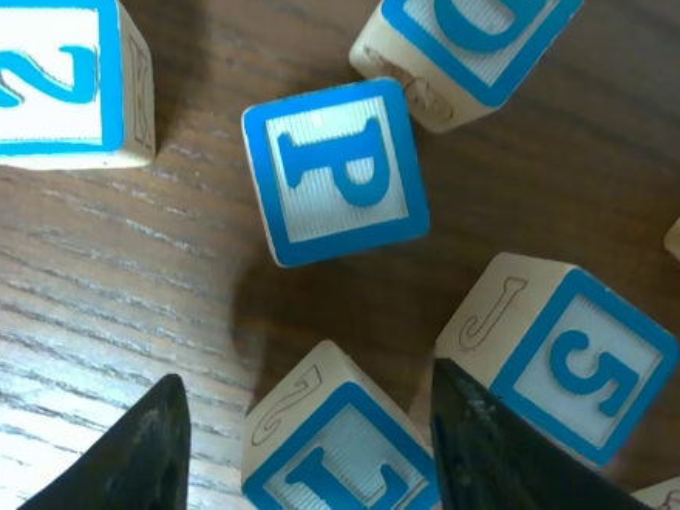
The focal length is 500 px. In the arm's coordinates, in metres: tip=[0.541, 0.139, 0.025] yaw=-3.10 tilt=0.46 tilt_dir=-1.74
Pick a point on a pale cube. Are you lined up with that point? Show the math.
Pale cube: pixel (336, 455)
Spot straight below the gripper: (293, 413)
Gap right in the picture ≈ 0.008 m
Gap up in the picture ≈ -0.006 m
Picture right, in the arm's axes = (cos(yaw), sin(yaw)) = (cos(-3.10), sin(-3.10)) = (-0.999, -0.042)
Picture up, in the arm's axes = (-sin(yaw), cos(yaw)) = (0.042, -0.999)
Move = gap right · picture right + gap up · picture up = 0.008 · (-0.999, -0.042) + (-0.006) · (0.042, -0.999) = (-0.008, 0.006) m
New position = tip + move = (0.541, 0.139) + (-0.008, 0.006) = (0.533, 0.145) m
Distance to move = √((-0.008)² + 0.006²) = 0.010 m
Lined up (within 0.02 m)? 0.010 < 0.02, so yes
